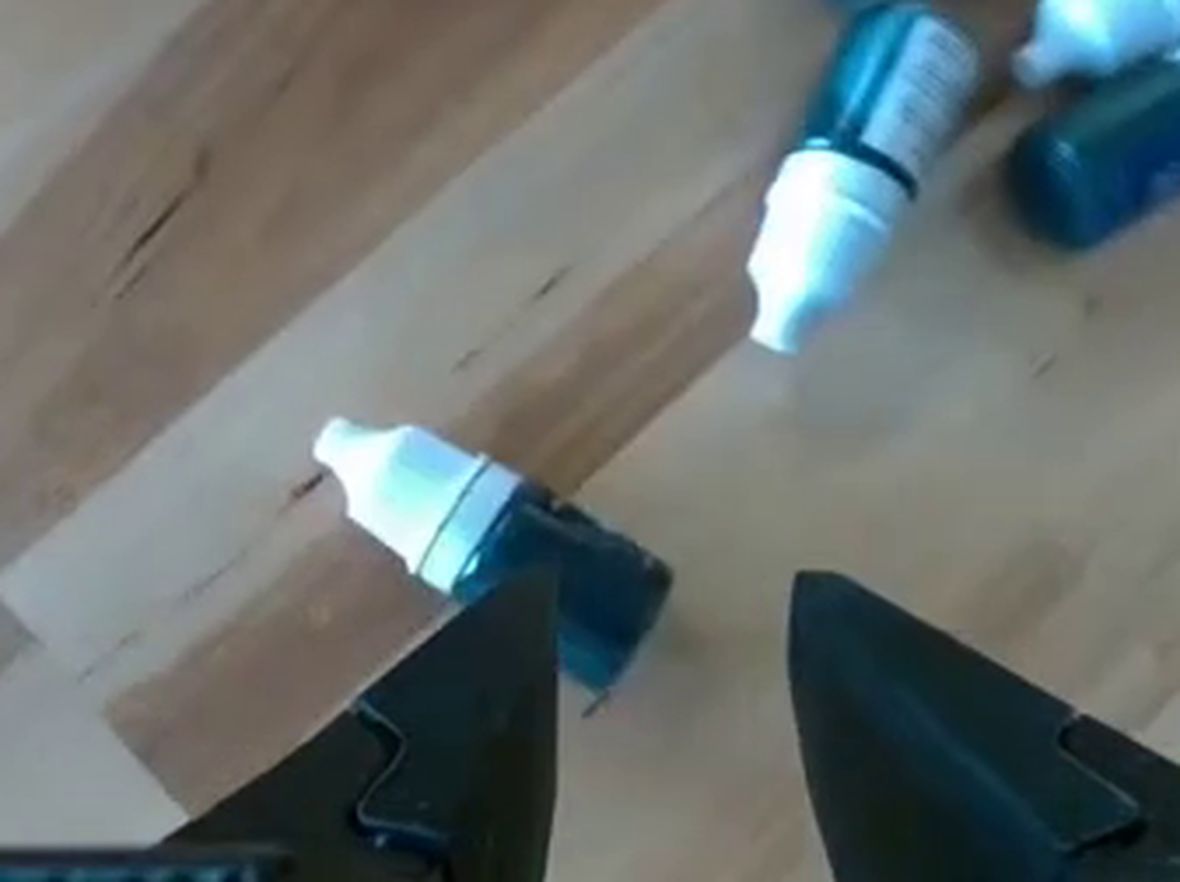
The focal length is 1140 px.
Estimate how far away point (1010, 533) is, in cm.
16.0
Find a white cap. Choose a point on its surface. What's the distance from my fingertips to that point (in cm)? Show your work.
Where the fingertips would meet: at (694, 627), depth ≈ 11.0 cm
White cap: at (835, 197), depth ≈ 14.7 cm
Ahead = object depth − fingertip depth = 14.7 − 11.0 = 3.7 cm
Right of the fingertips ≈ 2.2 cm
Down from the fingertips ≈ -4.9 cm
Straight-line distance = √(ahead² + right² + down²) = √(3.7² + 2.2² + (-4.9)²) = 6.5 cm
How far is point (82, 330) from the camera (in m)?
0.156
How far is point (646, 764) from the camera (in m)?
0.154
